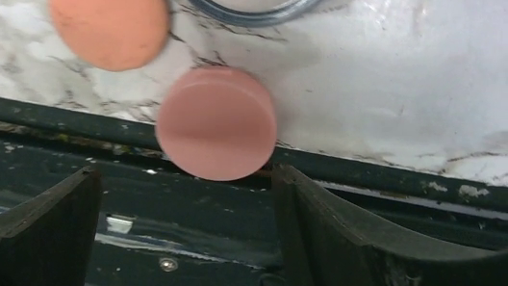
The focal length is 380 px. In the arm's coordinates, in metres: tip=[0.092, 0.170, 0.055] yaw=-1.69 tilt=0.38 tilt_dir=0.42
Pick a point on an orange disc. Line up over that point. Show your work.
Orange disc: at (109, 5)
Where the gripper would land: (203, 135)
Error right in the image ≈ -0.041 m
Error up in the image ≈ 0.057 m
Image right, in the arm's axes = (cos(yaw), sin(yaw)) = (cos(-1.69), sin(-1.69)) = (-0.119, -0.993)
Image up, in the arm's axes = (-sin(yaw), cos(yaw)) = (0.993, -0.119)
Move = error right · image right + error up · image up = -0.041 · (-0.119, -0.993) + 0.057 · (0.993, -0.119) = (0.061, 0.034) m
Goal = tip + move = (0.092, 0.170) + (0.061, 0.034) = (0.153, 0.204) m
Distance to move = √(0.061² + 0.034²) = 0.070 m
Lined up before moving (within 0.02 m)? 0.070 ≥ 0.02, so no
